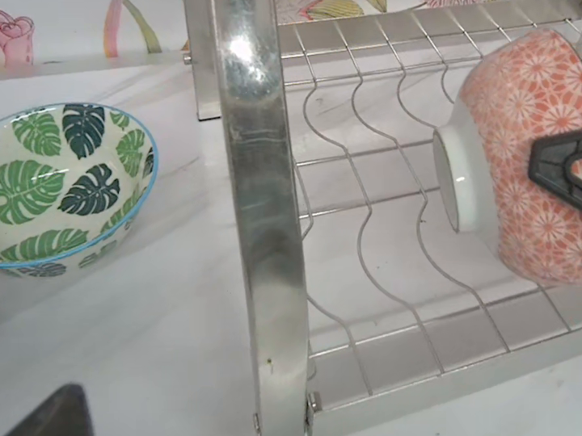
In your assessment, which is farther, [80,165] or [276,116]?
[80,165]

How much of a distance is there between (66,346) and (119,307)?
0.03m

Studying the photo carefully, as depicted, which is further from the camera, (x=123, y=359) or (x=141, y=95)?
(x=141, y=95)

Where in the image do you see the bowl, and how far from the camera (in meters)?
[525, 104], 0.196 meters

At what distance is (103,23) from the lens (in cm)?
51.5

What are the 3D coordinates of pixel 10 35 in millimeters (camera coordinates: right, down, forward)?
(-249, -158, 508)

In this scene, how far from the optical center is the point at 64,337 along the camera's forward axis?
1.112 feet

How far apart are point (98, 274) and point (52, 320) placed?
0.107 feet

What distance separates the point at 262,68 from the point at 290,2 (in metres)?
0.41

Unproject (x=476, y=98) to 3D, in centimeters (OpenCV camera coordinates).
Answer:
(7.8, -4.7, 21.5)

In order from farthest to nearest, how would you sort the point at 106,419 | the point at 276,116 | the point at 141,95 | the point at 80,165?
the point at 141,95 > the point at 80,165 > the point at 106,419 > the point at 276,116

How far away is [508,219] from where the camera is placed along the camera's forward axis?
0.21m

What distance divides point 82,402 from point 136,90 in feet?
1.32

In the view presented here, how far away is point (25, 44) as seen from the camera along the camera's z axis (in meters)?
0.52

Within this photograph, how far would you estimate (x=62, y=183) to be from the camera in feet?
1.29

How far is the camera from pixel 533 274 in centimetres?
21.5

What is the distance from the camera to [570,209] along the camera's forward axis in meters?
0.19

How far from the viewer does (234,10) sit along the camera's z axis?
6.15 inches
